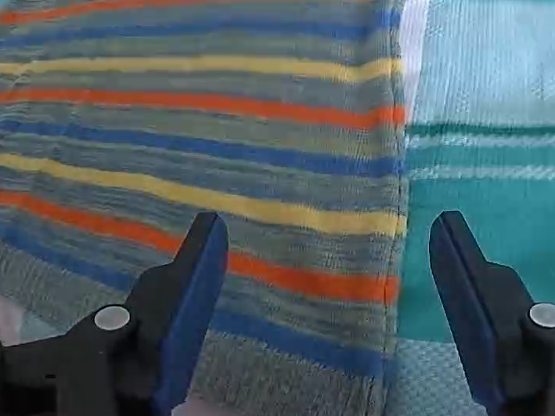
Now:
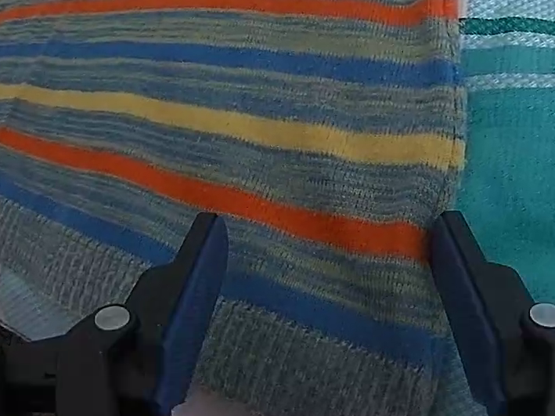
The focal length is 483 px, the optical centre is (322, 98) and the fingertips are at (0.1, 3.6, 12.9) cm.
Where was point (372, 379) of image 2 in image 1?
[338, 390]
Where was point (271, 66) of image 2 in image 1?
[259, 158]
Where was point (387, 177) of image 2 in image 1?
[348, 243]
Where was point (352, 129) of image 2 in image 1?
[322, 208]
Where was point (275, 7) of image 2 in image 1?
[262, 111]
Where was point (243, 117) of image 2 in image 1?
[238, 198]
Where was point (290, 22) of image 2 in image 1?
[275, 123]
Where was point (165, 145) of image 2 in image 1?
[175, 217]
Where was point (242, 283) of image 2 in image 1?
[240, 321]
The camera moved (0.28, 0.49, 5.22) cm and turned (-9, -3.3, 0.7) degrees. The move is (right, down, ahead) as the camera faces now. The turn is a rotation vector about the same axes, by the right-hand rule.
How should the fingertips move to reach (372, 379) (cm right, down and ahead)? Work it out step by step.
Same point in image 1: (338, 390)
Lens distortion: too large to triangulate
Depth ≈ 11.5 cm
Right of the camera ≈ 1.3 cm
Down from the camera ≈ 7.7 cm
Offset = (right, down, depth) - fingertips = (1.3, 7.7, 11.5) - (0.1, 3.6, 12.9) = (1.2, 4.1, -1.4) cm
Between the fingers? no
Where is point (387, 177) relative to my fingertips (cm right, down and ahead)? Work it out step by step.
Same point in image 1: (348, 243)
Lens distortion: too large to triangulate
Depth ≈ 14.0 cm
Right of the camera = (x - centre x) × depth / focal length = (387 - 322) × 14.0 / 483 = 1.9 cm
Down from the camera = (y - centre y) × depth / focal length = (177 - 98) × 14.0 / 483 = 2.3 cm
Offset = (right, down, depth) - fingertips = (1.9, 2.3, 14.0) - (0.1, 3.6, 12.9) = (1.8, -1.3, 1.1) cm
Between the fingers? maybe
